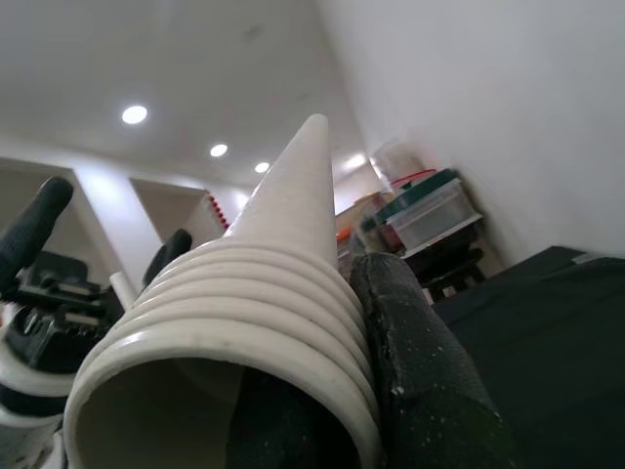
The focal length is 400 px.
Give the 3D distance separating the spot at (387, 301) and the spot at (50, 290). Measure in meters.
Answer: 0.241 metres.
I need the actual distance from the spot at (296, 409) to the spot at (199, 267), not the on-screen one. Measure in meters.
Answer: 0.029 metres.
How much distance separates the camera from the spot at (243, 396)? Measure in meters.
Answer: 0.068 metres.
Which of the spot at (50, 290) and the spot at (387, 301) is at the greater distance from the camera?
Answer: The spot at (50, 290).
Say the depth of the spot at (312, 319). Measure in meters.
Answer: 0.066 metres.
Check whether the distance from the camera to the spot at (296, 409) exceeds 0.15 metres.
Answer: No.
Tell me how far it is between the spot at (243, 396) and the spot at (335, 285). Measure in meters.
Answer: 0.025 metres.
How far does the spot at (335, 285) lie from the point of view of this shot? Measure in meters.
Answer: 0.071 metres.
